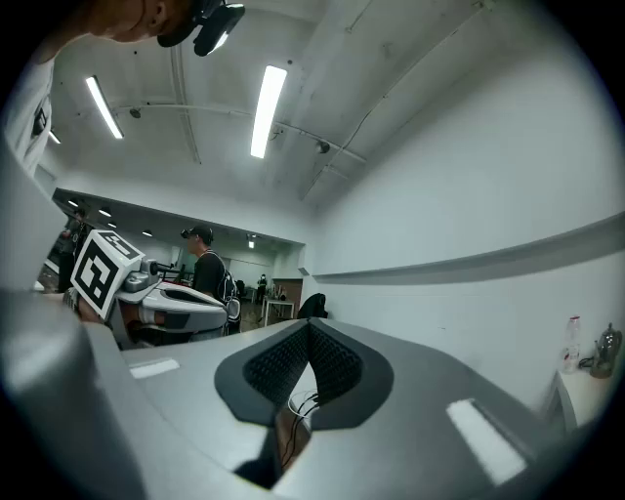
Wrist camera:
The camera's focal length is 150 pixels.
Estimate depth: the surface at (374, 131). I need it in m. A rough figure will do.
1.5 m

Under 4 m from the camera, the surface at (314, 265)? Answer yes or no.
yes

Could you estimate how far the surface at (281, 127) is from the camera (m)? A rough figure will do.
1.6 m

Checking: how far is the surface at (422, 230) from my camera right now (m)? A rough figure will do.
1.0 m

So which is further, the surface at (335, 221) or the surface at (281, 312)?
the surface at (281, 312)

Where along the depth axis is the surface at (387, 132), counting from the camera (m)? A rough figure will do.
1.5 m

